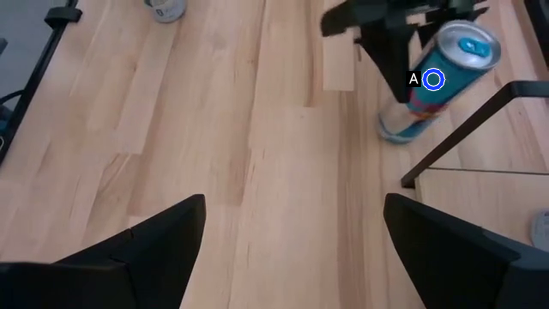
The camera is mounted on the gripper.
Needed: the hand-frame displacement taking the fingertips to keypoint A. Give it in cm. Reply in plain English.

12.7 centimetres to the right, 3.4 centimetres up and 14.9 centimetres forward in the hand's frame.

